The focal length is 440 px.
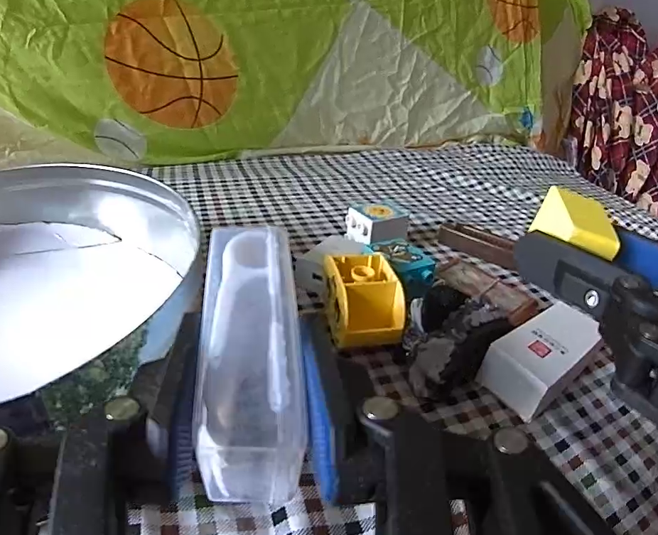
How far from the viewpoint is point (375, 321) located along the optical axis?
222 millimetres

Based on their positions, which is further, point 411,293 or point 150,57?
point 150,57

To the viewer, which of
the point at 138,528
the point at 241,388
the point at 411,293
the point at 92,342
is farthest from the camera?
the point at 411,293

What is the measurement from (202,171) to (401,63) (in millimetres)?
312

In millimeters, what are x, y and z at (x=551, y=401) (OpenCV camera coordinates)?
(122, 74, 205)

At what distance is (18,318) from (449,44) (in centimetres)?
62.8

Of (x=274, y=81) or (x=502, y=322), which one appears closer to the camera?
(x=502, y=322)

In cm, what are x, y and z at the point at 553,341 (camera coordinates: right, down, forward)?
(12.1, 4.2, 21.0)

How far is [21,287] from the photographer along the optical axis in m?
0.239

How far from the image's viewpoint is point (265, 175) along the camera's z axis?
0.489 m

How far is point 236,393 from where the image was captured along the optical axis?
98 millimetres

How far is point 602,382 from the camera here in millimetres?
216

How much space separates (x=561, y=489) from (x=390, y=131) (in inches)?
23.07

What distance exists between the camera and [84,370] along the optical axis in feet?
0.371

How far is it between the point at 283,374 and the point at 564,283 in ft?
0.325

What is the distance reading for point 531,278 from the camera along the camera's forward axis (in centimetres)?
14.7

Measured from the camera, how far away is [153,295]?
25.3 centimetres

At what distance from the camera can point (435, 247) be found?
362 mm

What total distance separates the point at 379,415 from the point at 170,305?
0.319ft

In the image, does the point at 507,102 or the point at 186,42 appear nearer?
the point at 186,42

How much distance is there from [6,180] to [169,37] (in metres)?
0.252

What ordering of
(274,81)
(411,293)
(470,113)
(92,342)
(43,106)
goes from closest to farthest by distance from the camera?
(92,342) → (411,293) → (43,106) → (274,81) → (470,113)

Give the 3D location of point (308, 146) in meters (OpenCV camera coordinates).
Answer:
(-0.025, -0.160, 0.563)
